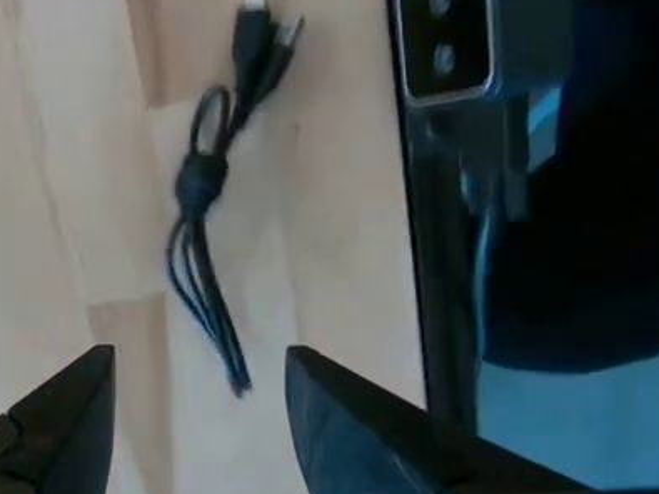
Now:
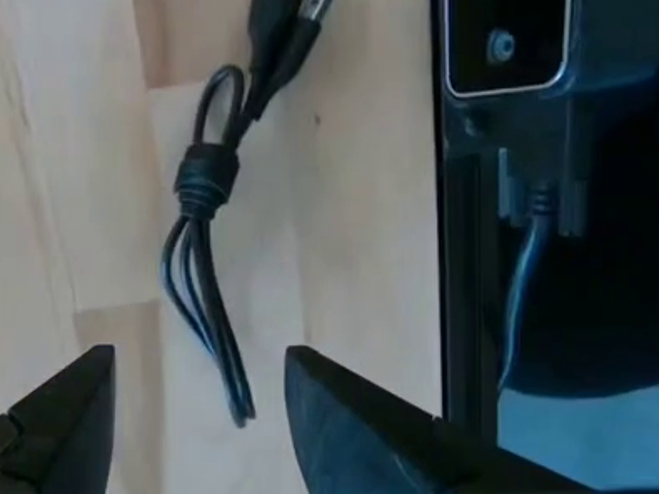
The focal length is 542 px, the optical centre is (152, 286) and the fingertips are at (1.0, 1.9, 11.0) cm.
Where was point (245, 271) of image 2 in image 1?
[240, 265]
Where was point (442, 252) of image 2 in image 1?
[414, 243]
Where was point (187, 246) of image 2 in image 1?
[186, 243]
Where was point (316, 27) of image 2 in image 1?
[290, 51]
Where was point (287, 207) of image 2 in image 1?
[274, 206]
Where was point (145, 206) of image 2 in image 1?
[149, 210]
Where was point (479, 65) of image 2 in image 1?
[429, 76]
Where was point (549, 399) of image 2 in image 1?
[528, 374]
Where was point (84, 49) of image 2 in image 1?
[91, 76]
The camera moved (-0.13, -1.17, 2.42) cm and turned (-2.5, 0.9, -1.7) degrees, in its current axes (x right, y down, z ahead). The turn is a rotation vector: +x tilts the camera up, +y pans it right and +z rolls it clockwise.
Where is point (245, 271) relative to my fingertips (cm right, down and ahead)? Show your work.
Same point in image 1: (240, 265)
Lens distortion: small
With the camera's turn undone = (240, 265) rotated by (2.5, -0.9, 1.7) degrees = (232, 244)
Parallax in y = 244 - 271 = -27 px
Pixels from centre = 244 - 286 = -42 px
Depth = (focal length * move down - pixels from centre * move ahead) / parallax = (542 * (-1.17) - (-42) * 2.42) / (-27) = (-634.14 - (-101.64)) / (-27) = -532.5 / (-27) = 19.7 cm
Right of the camera = (x - centre x) * depth / focal length = (245 - 152) * 19.7 / 542 = 3.4 cm
Down from the camera = (y - centre y) * depth / focal length = (271 - 286) * 19.7 / 542 = -0.5 cm
Offset = (right, down, depth) - fingertips = (3.4, -0.5, 19.7) - (1.0, 1.9, 11.0) = (2.4, -2.4, 8.7) cm
Between the fingers? no
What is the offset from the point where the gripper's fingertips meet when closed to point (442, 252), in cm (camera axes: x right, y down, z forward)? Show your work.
Same point in image 1: (414, 243)
Lens distortion: small
With the camera's turn undone = (414, 243) rotated by (2.5, -0.9, 1.7) degrees = (406, 227)
Parallax in x = 406 - 442 = -36 px
Pixels from centre = 406 - 152 = 254 px
Depth = (focal length * move right - pixels from centre * move ahead) / parallax = (542 * (-0.13) - 254 * 2.42) / (-36) = (-70.46 - 614.68) / (-36) = -685.14 / (-36) = 19.0 cm
Right of the camera = (x - centre x) * depth / focal length = (442 - 152) * 19.0 / 542 = 10.2 cm
Down from the camera = (y - centre y) * depth / focal length = (252 - 286) * 19.0 / 542 = -1.2 cm
Offset = (right, down, depth) - fingertips = (10.2, -1.2, 19.0) - (1.0, 1.9, 11.0) = (9.2, -3.1, 8.0) cm
Between the fingers? no
